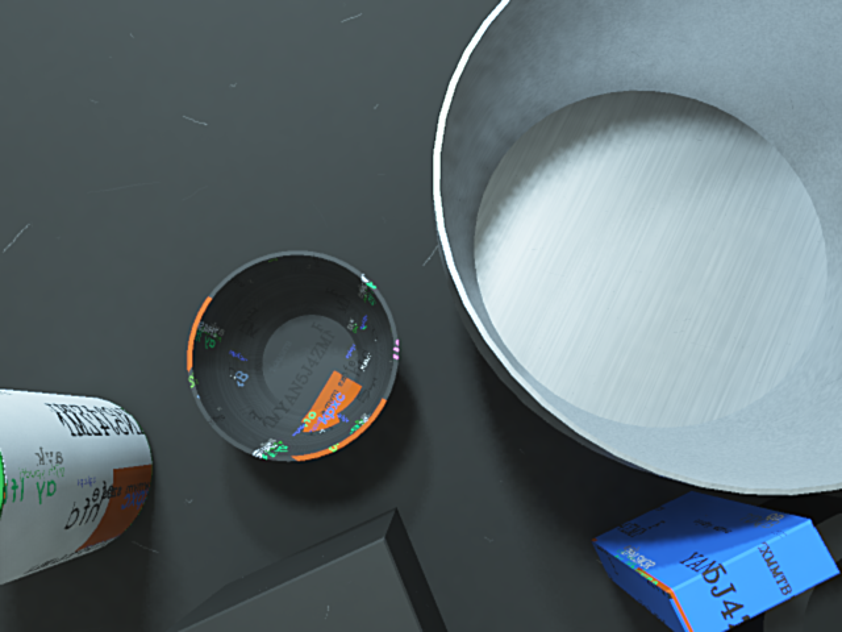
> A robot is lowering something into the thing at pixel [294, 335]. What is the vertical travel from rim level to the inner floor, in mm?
38
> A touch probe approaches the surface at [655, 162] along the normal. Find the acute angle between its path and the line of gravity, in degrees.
0
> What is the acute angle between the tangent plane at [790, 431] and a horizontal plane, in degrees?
71
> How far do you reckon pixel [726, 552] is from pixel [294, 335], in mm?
206
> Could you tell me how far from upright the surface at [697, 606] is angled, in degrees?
90
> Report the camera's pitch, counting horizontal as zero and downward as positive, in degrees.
79
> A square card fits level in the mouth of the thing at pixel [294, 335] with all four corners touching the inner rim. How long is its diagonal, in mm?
88
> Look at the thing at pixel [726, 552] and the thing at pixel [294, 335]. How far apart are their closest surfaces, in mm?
115
